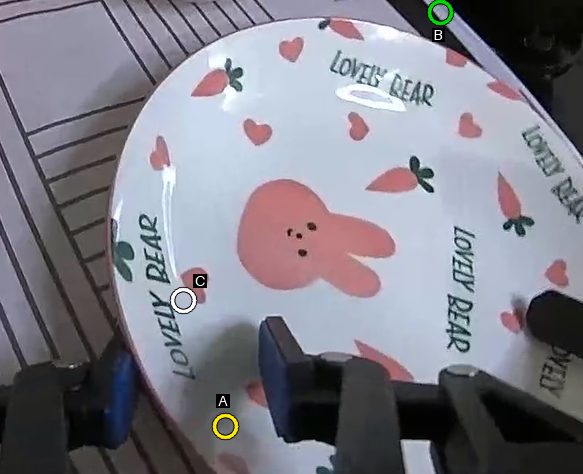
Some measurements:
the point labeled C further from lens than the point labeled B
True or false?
False
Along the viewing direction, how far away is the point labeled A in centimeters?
~13.8cm
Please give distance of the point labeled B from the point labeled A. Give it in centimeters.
~26.2cm
